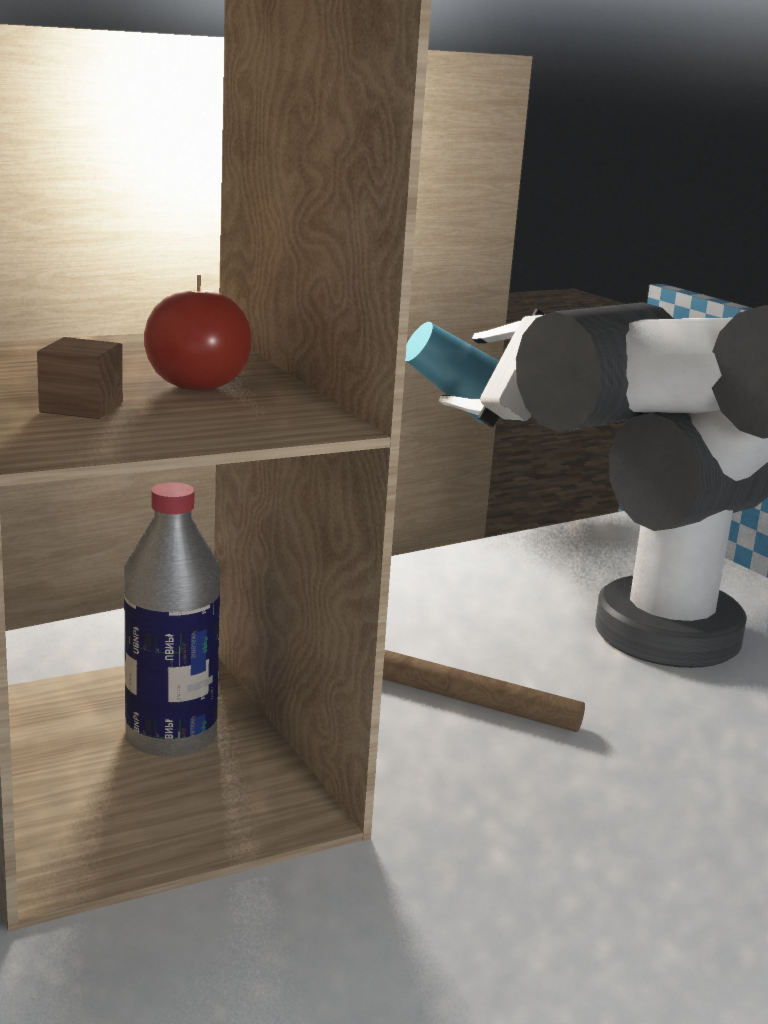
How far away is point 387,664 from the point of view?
1071 millimetres

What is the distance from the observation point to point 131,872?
81.1 centimetres

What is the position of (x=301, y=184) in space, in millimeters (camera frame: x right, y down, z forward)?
(-54, -215, 839)

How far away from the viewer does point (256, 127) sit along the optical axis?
894mm

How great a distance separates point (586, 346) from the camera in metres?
1.068

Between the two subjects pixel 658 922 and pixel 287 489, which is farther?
pixel 287 489

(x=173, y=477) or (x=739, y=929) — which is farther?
(x=173, y=477)

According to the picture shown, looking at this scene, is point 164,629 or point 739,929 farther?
point 164,629

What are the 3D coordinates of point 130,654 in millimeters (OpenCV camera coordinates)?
(-184, 103, 925)

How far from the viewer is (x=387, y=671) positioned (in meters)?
1.070

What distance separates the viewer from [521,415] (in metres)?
1.233

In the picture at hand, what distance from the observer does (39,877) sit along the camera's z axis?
2.627 ft

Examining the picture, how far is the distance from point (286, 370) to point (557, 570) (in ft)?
1.744

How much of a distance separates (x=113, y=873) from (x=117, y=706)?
0.697 feet

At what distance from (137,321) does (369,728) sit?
2.338 ft

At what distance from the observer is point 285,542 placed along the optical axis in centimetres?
93.1

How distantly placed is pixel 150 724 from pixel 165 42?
74.8 centimetres
